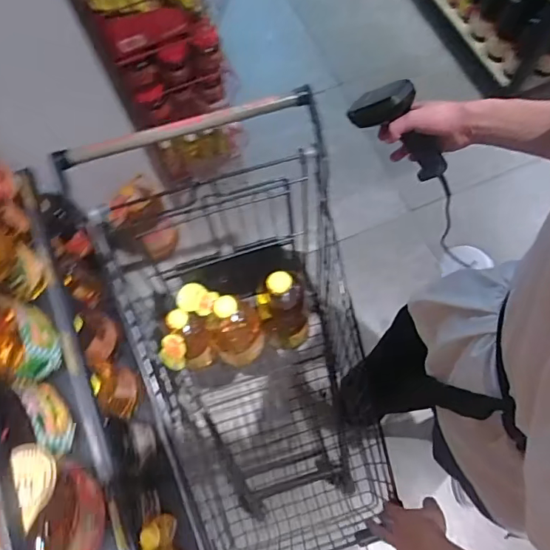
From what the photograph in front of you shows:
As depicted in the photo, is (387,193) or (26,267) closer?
(26,267)

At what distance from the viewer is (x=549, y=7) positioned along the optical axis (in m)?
1.292

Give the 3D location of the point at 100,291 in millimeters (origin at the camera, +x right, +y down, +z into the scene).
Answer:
(-519, 49, 1446)

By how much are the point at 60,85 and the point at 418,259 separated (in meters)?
1.126

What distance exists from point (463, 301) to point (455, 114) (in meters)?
0.239

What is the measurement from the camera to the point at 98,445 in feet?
3.350

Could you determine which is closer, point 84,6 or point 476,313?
point 476,313

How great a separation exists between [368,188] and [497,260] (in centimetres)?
47.8

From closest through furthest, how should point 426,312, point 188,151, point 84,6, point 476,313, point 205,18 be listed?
point 476,313, point 426,312, point 84,6, point 205,18, point 188,151

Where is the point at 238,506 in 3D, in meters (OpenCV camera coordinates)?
(-0.076, 0.483, 1.019)

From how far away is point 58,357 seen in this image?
0.997 metres

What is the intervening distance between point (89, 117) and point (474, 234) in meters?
1.191

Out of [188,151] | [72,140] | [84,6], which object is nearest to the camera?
[84,6]

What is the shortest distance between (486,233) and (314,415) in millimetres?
895

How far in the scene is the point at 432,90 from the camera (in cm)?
188.9

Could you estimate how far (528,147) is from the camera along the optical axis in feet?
1.927

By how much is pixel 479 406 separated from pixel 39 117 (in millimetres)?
1103

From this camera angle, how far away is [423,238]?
1.586m

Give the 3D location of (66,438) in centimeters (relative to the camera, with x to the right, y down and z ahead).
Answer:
(-39.5, 31.0, 92.6)

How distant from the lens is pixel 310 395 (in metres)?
1.098

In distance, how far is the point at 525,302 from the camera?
422mm

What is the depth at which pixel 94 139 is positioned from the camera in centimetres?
125.1

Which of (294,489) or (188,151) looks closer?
(294,489)
